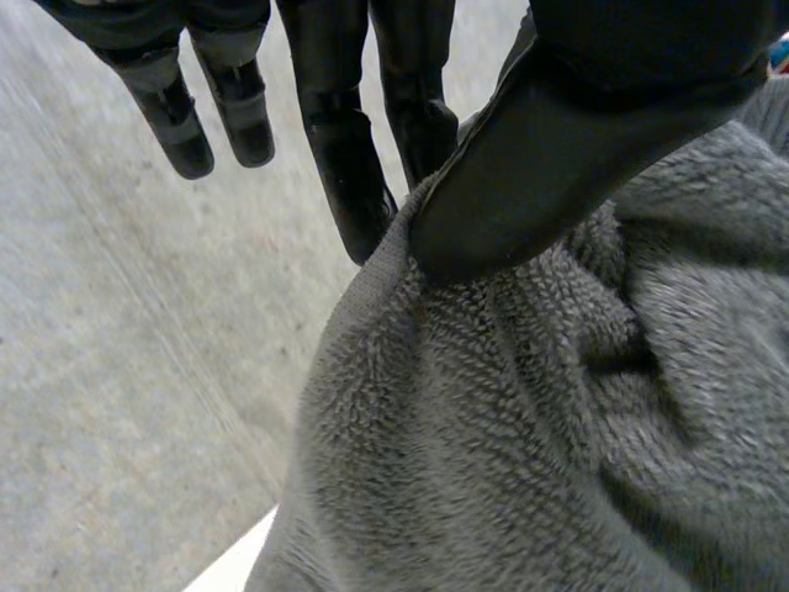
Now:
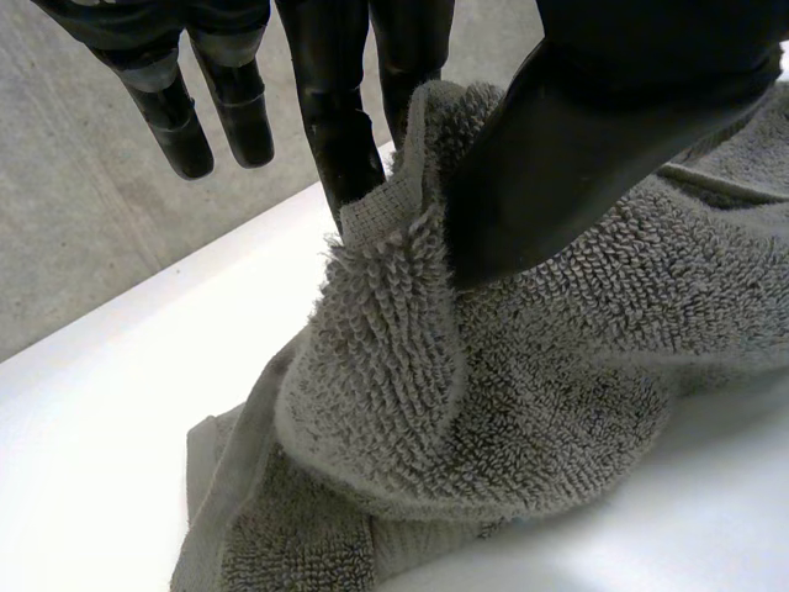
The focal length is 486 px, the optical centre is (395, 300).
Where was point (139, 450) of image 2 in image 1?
out of view
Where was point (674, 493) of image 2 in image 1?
out of view
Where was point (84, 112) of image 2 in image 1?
[207, 341]
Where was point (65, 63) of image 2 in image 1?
[191, 297]
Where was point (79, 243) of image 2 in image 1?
[202, 483]
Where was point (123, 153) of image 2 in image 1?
[244, 375]
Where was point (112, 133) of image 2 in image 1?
[233, 357]
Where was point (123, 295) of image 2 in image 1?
[248, 536]
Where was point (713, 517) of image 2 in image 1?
out of view
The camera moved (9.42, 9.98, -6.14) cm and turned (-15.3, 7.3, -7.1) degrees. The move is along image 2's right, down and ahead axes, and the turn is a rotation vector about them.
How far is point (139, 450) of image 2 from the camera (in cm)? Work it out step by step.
Same point in image 1: out of view, so can't triangulate
Depth by eye ≈ 35.7 cm
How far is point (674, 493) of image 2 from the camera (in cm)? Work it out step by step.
Same point in image 1: out of view, so can't triangulate
Depth by eye ≈ 17.7 cm
